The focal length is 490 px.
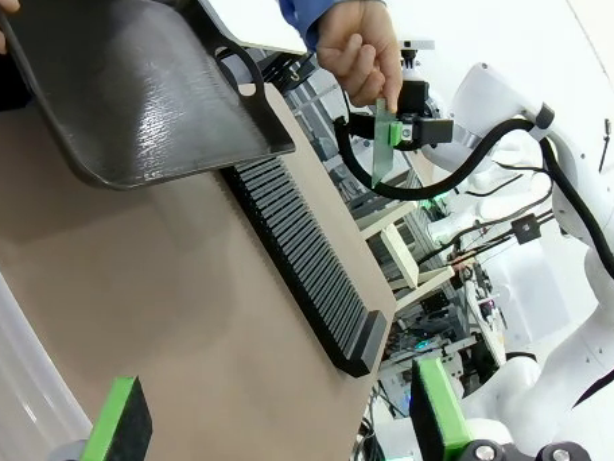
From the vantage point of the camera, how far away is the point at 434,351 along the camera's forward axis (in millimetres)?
2945

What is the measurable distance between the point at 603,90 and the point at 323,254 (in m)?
3.96

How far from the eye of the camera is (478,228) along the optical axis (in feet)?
8.71

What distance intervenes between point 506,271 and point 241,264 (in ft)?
7.63

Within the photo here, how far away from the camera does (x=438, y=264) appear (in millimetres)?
2581

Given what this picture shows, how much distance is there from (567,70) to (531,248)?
6.703ft

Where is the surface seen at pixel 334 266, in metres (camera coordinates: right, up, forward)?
(0.049, -0.063, 0.862)

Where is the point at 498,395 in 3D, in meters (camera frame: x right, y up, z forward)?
(0.405, -0.338, 0.926)

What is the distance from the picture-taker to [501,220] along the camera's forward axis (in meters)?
2.48

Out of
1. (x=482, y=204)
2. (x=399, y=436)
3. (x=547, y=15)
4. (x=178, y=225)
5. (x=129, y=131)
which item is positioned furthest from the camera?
(x=547, y=15)

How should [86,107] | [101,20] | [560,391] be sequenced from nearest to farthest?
[86,107]
[101,20]
[560,391]

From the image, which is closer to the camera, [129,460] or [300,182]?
[129,460]

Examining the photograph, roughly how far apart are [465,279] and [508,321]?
351 millimetres

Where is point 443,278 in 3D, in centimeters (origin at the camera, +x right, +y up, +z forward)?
(63.8, -21.9, 221.0)

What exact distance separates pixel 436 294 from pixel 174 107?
278.2cm

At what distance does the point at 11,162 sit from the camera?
386 mm

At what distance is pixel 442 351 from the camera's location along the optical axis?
2876 mm

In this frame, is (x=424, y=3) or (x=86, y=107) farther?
(x=424, y=3)

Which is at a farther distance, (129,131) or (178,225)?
(178,225)

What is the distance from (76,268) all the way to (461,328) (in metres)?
2.90

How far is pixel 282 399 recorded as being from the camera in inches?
23.20

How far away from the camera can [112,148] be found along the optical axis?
1.297 ft

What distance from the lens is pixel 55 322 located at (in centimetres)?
36.2
